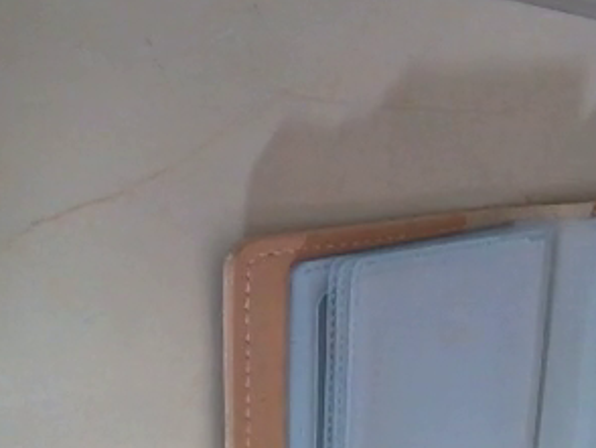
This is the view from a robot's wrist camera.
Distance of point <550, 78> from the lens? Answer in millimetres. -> about 185 mm
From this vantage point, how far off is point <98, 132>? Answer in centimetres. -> about 12.7 cm
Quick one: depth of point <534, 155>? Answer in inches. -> about 7.3 in
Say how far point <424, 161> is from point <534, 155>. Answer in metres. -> about 0.035 m
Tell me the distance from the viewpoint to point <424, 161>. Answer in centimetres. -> about 16.7 cm
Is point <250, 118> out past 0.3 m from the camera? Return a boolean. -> false
